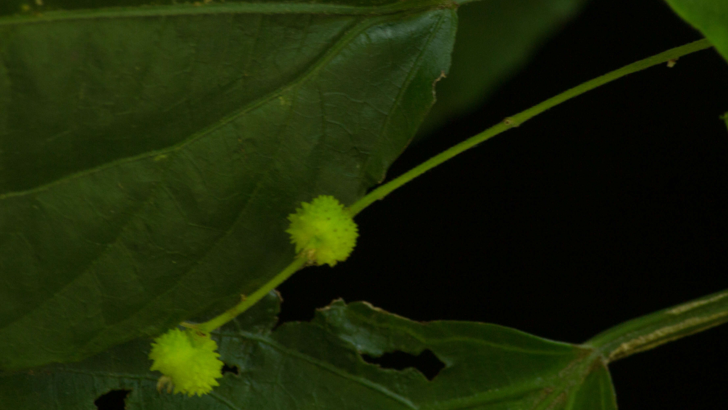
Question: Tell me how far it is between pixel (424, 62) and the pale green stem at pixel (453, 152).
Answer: approximately 0.012 m

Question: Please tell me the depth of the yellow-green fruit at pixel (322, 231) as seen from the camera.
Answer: approximately 0.136 m

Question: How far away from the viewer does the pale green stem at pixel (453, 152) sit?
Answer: approximately 0.146 m

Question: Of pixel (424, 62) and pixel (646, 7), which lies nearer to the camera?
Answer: pixel (424, 62)

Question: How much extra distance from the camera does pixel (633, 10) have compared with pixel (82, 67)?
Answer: approximately 0.087 m

